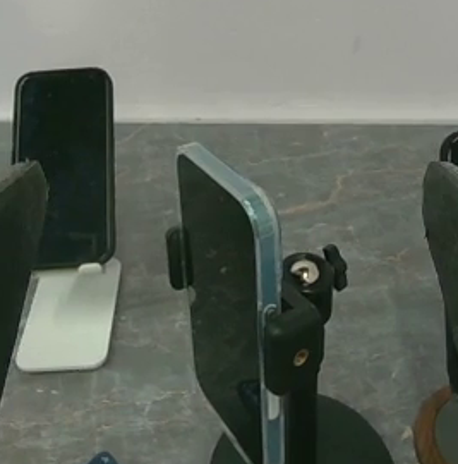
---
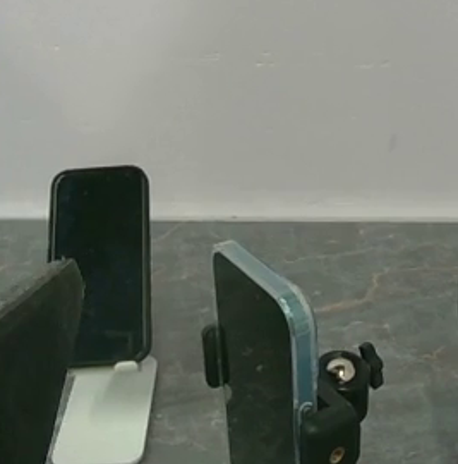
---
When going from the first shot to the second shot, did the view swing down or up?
up
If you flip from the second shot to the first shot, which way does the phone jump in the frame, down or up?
up
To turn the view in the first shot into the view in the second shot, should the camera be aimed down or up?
up
